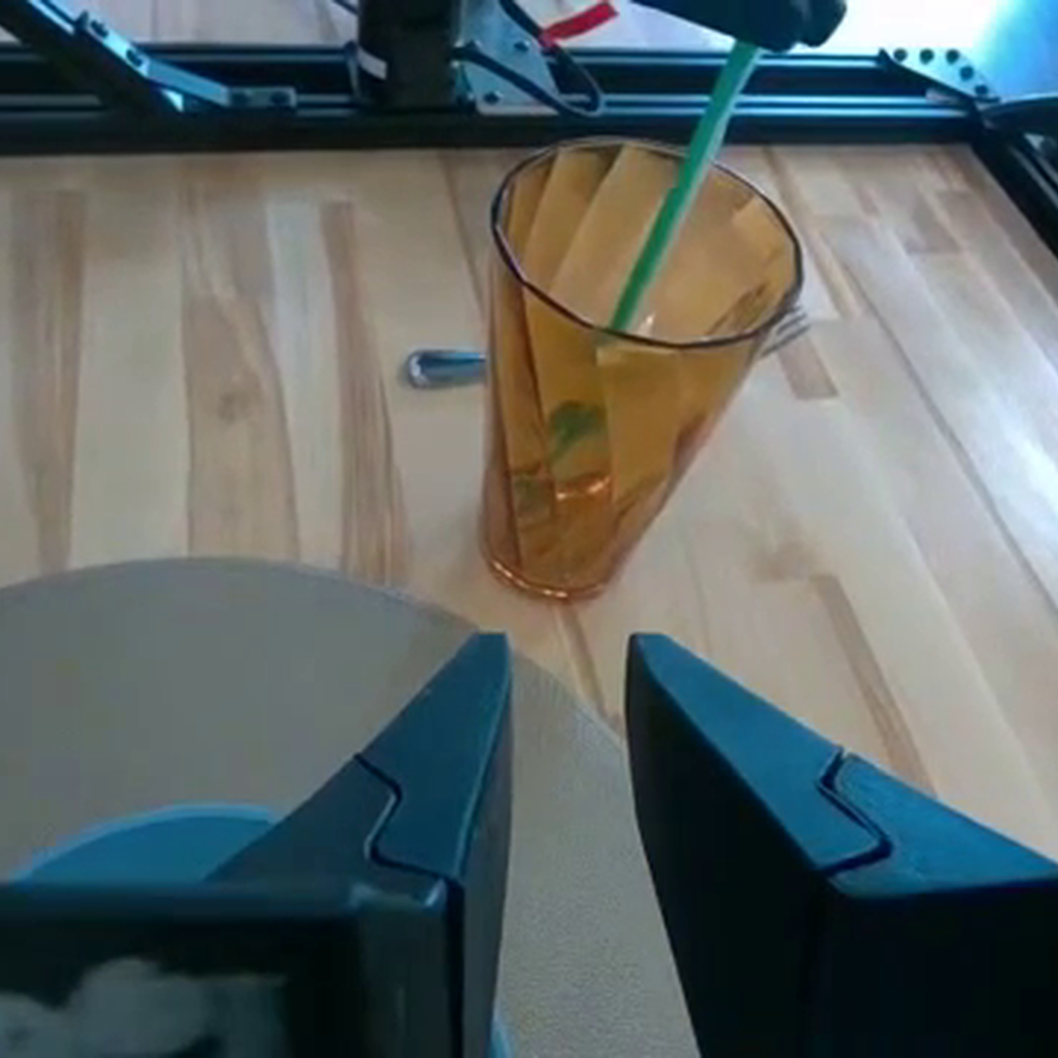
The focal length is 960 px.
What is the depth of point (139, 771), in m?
0.32
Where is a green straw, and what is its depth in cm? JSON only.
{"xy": [695, 177], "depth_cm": 28.4}
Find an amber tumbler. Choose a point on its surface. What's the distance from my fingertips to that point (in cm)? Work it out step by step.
Where the fingertips would meet: at (592, 688), depth ≈ 10.9 cm
Amber tumbler: at (609, 398), depth ≈ 27.0 cm
Forward = object depth - fingertip depth = 27.0 - 10.9 = 16.1 cm
Right of the fingertips ≈ 2.1 cm
Down from the fingertips ≈ -5.4 cm
Straight-line distance = sqrt(forward^2 + right^2 + down^2) = sqrt(16.1^2 + 2.1^2 + (-5.4)^2) = 17.1 cm
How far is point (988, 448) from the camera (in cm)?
46.2
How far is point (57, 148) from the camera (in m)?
0.50
